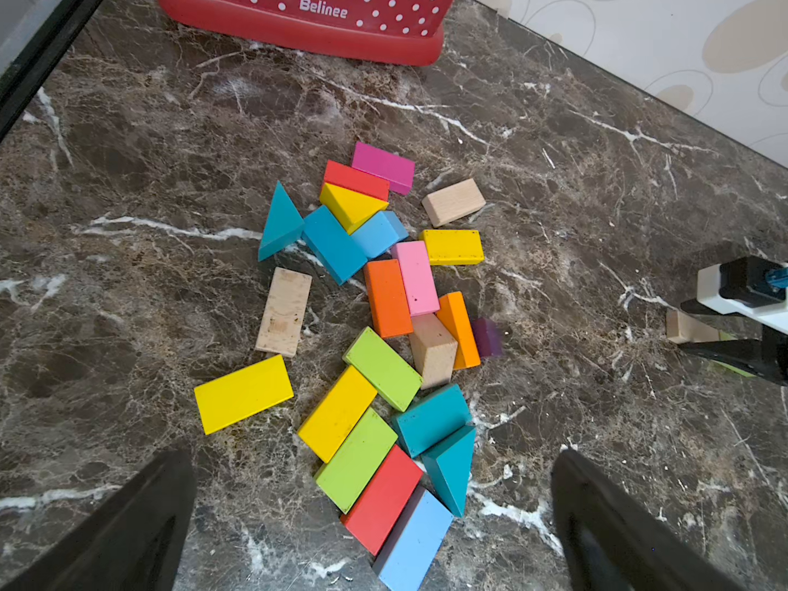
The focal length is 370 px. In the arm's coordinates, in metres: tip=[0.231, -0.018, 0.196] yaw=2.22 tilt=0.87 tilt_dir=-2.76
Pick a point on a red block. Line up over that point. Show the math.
Red block: pixel (374, 514)
Going straight down, the gripper lands at: (288, 430)
Offset right in the picture ≈ 0.061 m
Offset up in the picture ≈ -0.051 m
Picture right, in the arm's axes = (cos(yaw), sin(yaw)) = (cos(2.22), sin(2.22)) = (-0.605, 0.797)
Picture up, in the arm's axes = (-sin(yaw), cos(yaw)) = (-0.797, -0.605)
Move = offset right * picture right + offset up * picture up = 0.061 * (-0.605, 0.797) + (-0.051) * (-0.797, -0.605) = (0.004, 0.079) m
New position = tip + move = (0.231, -0.018) + (0.004, 0.079) = (0.235, 0.061) m
Distance to move = sqrt(0.004^2 + 0.079^2) = 0.079 m
Lined up before moving (within 0.02 m)? 0.079 >= 0.02, so no
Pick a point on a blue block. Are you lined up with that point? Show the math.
Blue block: pixel (326, 238)
Going straight down, the gripper lands at: (288, 430)
Offset right in the picture ≈ 0.020 m
Offset up in the picture ≈ 0.138 m
Picture right, in the arm's axes = (cos(yaw), sin(yaw)) = (cos(2.22), sin(2.22)) = (-0.605, 0.797)
Picture up, in the arm's axes = (-sin(yaw), cos(yaw)) = (-0.797, -0.605)
Move = offset right * picture right + offset up * picture up = 0.020 * (-0.605, 0.797) + 0.138 * (-0.797, -0.605) = (-0.122, -0.068) m
New position = tip + move = (0.231, -0.018) + (-0.122, -0.068) = (0.109, -0.086) m
Distance to move = sqrt((-0.122)^2 + (-0.068)^2) = 0.140 m
Lined up (within 0.02 m)? 0.140 >= 0.02, so no
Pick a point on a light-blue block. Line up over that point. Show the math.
Light-blue block: pixel (403, 562)
Going straight down, the gripper lands at: (288, 430)
Offset right in the picture ≈ 0.082 m
Offset up in the picture ≈ -0.079 m
Picture right, in the arm's axes = (cos(yaw), sin(yaw)) = (cos(2.22), sin(2.22)) = (-0.605, 0.797)
Picture up, in the arm's axes = (-sin(yaw), cos(yaw)) = (-0.797, -0.605)
Move = offset right * picture right + offset up * picture up = 0.082 * (-0.605, 0.797) + (-0.079) * (-0.797, -0.605) = (0.013, 0.113) m
New position = tip + move = (0.231, -0.018) + (0.013, 0.113) = (0.244, 0.095) m
Distance to move = sqrt(0.013^2 + 0.113^2) = 0.114 m
Lined up before moving (within 0.02 m)? 0.114 >= 0.02, so no
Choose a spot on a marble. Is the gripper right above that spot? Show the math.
Marble: pixel (78, 299)
Going straight down, the gripper lands at: (288, 430)
Offset right in the picture ≈ -0.148 m
Offset up in the picture ≈ 0.081 m
Picture right, in the arm's axes = (cos(yaw), sin(yaw)) = (cos(2.22), sin(2.22)) = (-0.605, 0.797)
Picture up, in the arm's axes = (-sin(yaw), cos(yaw)) = (-0.797, -0.605)
Move = offset right * picture right + offset up * picture up = -0.148 * (-0.605, 0.797) + 0.081 * (-0.797, -0.605) = (0.025, -0.167) m
New position = tip + move = (0.231, -0.018) + (0.025, -0.167) = (0.256, -0.185) m
Distance to move = sqrt(0.025^2 + (-0.167)^2) = 0.169 m
Lined up (within 0.02 m)? 0.169 >= 0.02, so no
